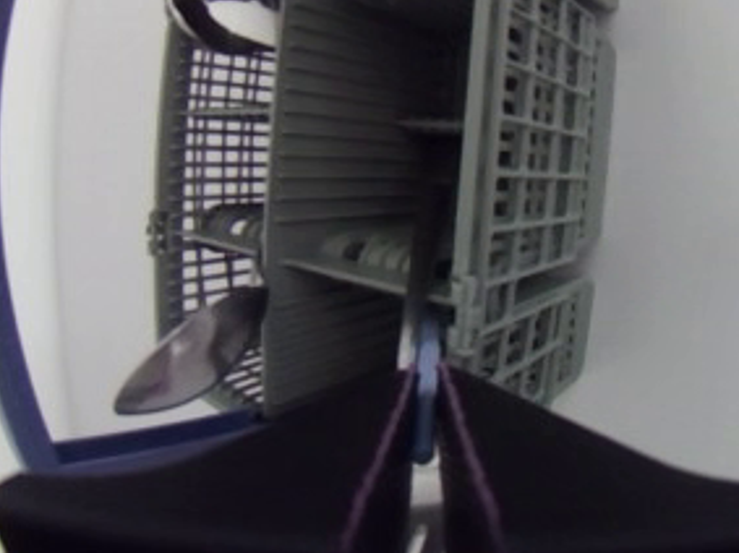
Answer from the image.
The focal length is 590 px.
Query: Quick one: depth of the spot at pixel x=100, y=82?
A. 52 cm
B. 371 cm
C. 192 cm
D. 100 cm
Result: A.
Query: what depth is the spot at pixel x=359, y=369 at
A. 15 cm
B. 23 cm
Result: B.
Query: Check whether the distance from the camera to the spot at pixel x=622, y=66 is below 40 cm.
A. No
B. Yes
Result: B.
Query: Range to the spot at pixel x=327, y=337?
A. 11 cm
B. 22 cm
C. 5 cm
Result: B.
